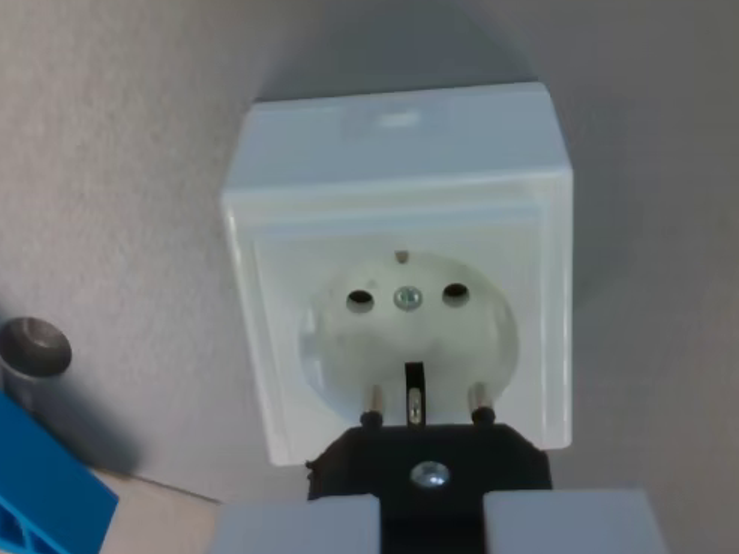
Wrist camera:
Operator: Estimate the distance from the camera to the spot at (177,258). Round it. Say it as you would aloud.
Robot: Twenty-one centimetres
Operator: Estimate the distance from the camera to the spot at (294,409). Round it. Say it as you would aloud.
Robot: Seventeen centimetres
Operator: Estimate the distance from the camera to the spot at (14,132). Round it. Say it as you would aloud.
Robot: Twenty centimetres
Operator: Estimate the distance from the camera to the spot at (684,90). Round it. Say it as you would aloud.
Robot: Nineteen centimetres
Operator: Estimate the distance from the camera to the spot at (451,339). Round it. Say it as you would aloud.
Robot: Eighteen centimetres
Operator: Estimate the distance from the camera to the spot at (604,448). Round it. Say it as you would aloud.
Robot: Twenty-four centimetres
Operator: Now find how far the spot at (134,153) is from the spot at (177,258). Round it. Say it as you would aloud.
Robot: Three centimetres
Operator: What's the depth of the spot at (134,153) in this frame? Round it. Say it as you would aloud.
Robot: Twenty centimetres
